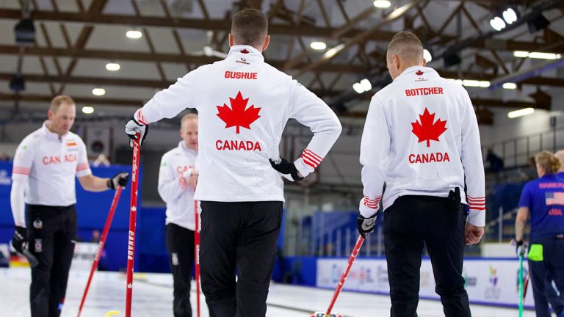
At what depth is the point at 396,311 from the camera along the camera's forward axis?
13.2 ft

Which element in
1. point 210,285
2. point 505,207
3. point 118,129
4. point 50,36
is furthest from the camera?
point 118,129

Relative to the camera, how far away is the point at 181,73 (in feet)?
97.3

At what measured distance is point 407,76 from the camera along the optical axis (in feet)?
13.9

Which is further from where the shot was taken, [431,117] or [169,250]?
[169,250]

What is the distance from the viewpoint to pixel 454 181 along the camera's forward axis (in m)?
4.02

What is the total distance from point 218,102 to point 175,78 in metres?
26.3

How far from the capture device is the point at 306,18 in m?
26.0

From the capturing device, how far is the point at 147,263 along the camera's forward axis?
2658 cm

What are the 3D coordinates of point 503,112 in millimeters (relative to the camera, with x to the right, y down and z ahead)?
(9011, -1868, 31516)

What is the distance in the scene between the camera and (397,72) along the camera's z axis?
4.36m

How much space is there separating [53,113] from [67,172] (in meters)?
0.47

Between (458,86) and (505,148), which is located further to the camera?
(505,148)

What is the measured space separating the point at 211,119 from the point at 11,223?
2021cm

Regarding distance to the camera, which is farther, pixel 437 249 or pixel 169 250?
pixel 169 250

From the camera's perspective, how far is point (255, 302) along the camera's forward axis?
3.47m

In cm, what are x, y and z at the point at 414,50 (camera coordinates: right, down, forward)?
(74, -60, 430)

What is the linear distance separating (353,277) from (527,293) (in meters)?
7.51

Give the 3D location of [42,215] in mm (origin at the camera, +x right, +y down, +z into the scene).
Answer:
(-1800, 429, 5832)

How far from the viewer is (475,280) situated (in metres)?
14.5

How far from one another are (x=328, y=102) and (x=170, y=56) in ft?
23.6

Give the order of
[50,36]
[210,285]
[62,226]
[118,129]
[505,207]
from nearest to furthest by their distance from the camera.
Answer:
[210,285], [62,226], [505,207], [50,36], [118,129]

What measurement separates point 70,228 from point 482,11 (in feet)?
60.4
